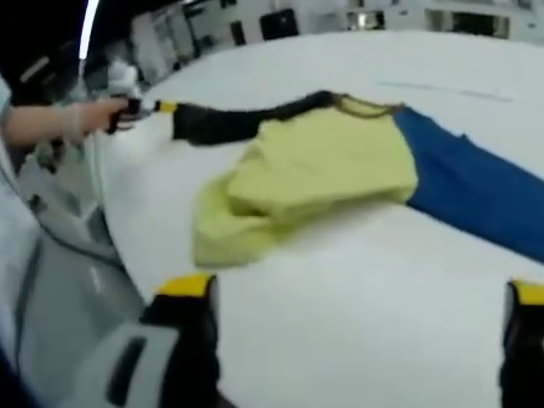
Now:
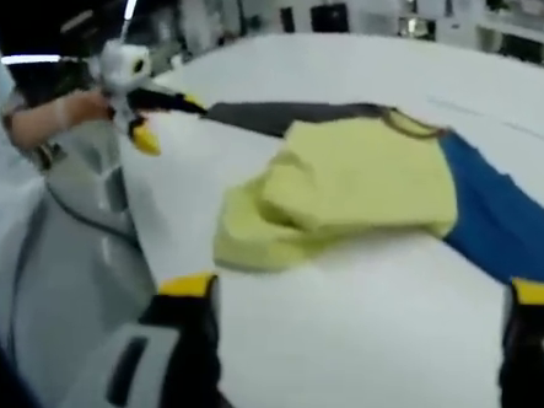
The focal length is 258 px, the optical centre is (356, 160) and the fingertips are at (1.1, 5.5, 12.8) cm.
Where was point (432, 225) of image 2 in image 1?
[394, 192]
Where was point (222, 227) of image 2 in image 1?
[198, 230]
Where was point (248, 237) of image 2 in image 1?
[222, 235]
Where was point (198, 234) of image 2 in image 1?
[176, 242]
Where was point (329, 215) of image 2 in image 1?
[293, 198]
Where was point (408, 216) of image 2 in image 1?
[370, 188]
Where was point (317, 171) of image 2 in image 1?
[280, 163]
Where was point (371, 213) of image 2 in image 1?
[335, 191]
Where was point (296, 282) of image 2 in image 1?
[271, 267]
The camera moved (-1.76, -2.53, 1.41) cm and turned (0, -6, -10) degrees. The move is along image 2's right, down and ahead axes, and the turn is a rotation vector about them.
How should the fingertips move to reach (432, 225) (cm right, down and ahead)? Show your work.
Same point in image 1: (394, 192)
Lens distortion: too large to triangulate
Depth ≈ 26.2 cm
Right of the camera ≈ 8.2 cm
Down from the camera ≈ 7.0 cm
From the fingertips = (right, down, depth) − fingertips = (8.2, 7.0, 26.2) − (1.1, 5.5, 12.8) = (7.1, 1.5, 13.4) cm
Between the fingers? no
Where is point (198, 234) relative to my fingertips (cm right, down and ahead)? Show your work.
Same point in image 1: (176, 242)
Lens distortion: too large to triangulate
Depth ≈ 27.5 cm
Right of the camera ≈ -20.2 cm
Down from the camera ≈ 9.4 cm
From the fingertips = (right, down, depth) − fingertips = (-20.2, 9.4, 27.5) − (1.1, 5.5, 12.8) = (-21.3, 3.9, 14.7) cm
Between the fingers? no
